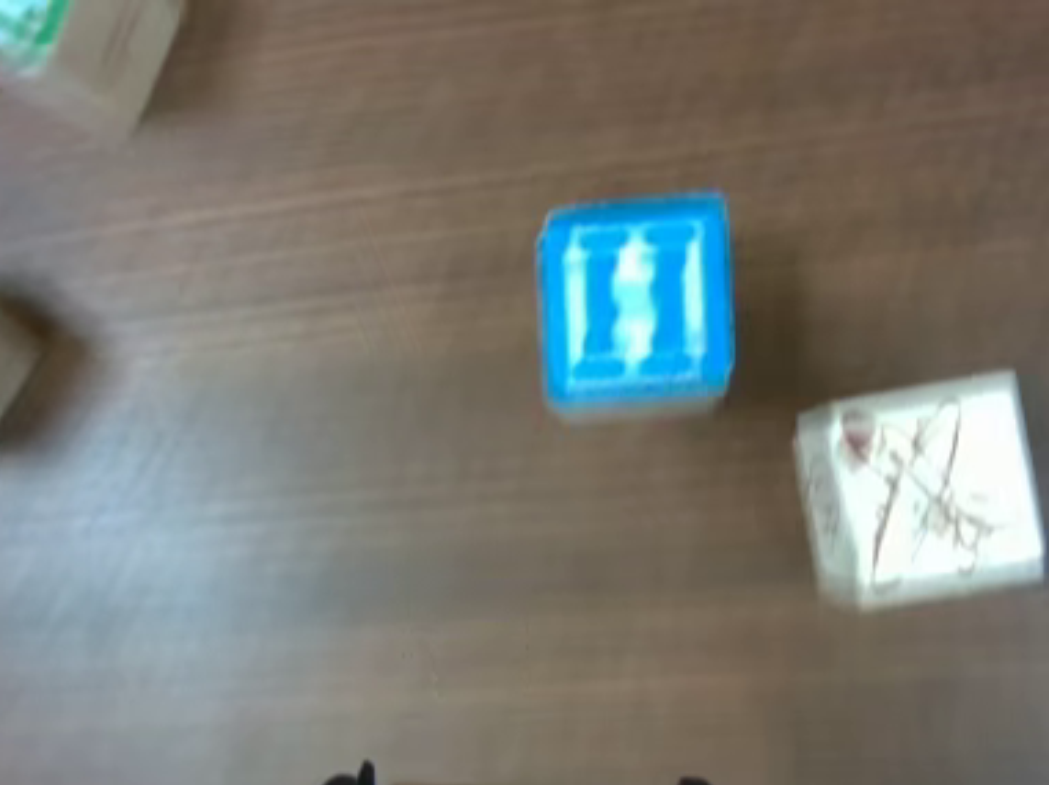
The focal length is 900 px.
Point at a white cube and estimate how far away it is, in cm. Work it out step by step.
Location: (912, 458)
Endpoints: (902, 391), (936, 597)
Size in pixels = √((936 - 902)² + (597 - 391)²) = 209 px
Physical size ≈ 3.3 cm
Depth = focal length · physical size / size in pixels = 900 · 3.3 / 209 = 14.2 cm
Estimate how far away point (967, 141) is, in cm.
17.1
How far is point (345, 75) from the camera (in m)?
0.187
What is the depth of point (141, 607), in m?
0.189
